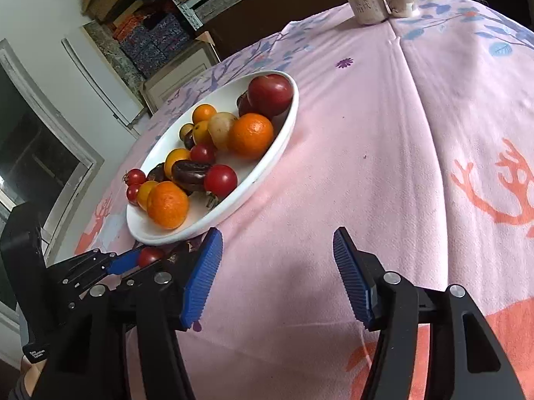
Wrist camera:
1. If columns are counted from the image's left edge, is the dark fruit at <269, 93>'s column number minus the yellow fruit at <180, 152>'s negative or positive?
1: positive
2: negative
1
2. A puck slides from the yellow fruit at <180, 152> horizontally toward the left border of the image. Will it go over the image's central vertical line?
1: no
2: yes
1
